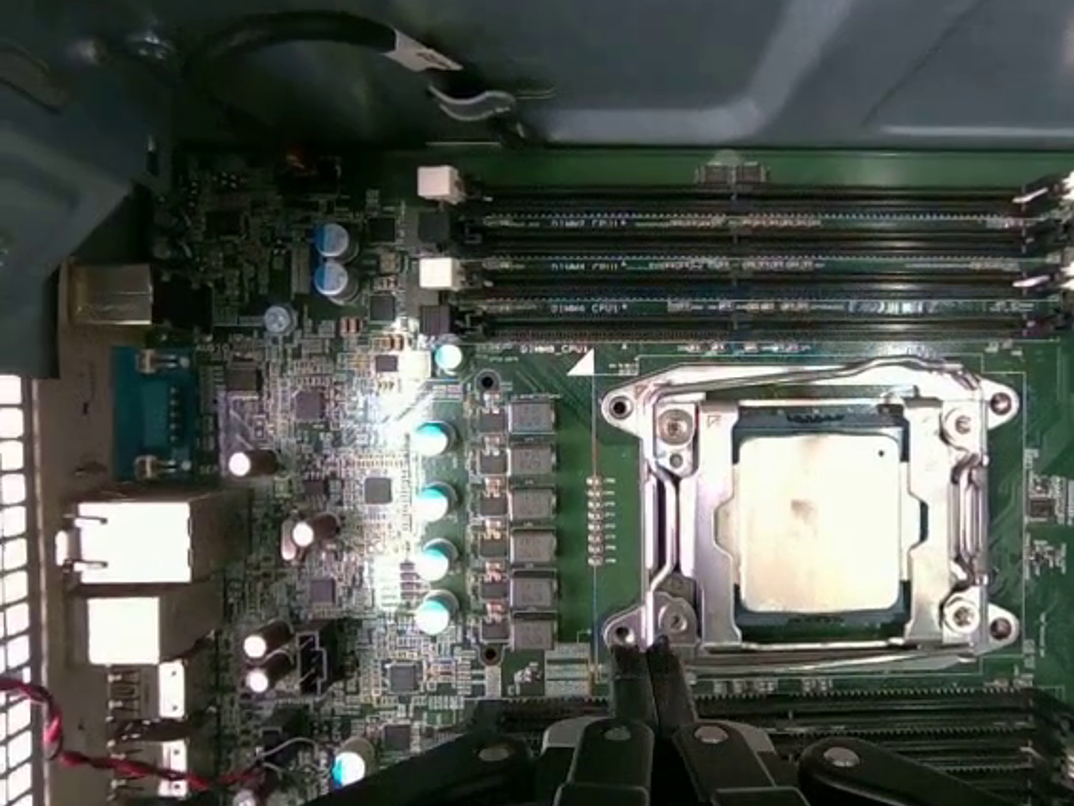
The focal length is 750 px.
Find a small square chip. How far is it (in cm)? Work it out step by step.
Pixel: (818, 520)
Edge pixels: (808, 431), (812, 615)
Span in pixels = √((812 - 808)² + (615 - 431)²) = 184 px
True span ≈ 4.4 cm
Depth = focal length × true span / span in pixels = 750 × 4.4 / 184 = 17.9 cm
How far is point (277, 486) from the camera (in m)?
0.181
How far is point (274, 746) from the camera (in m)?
0.173
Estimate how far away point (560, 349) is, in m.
0.183
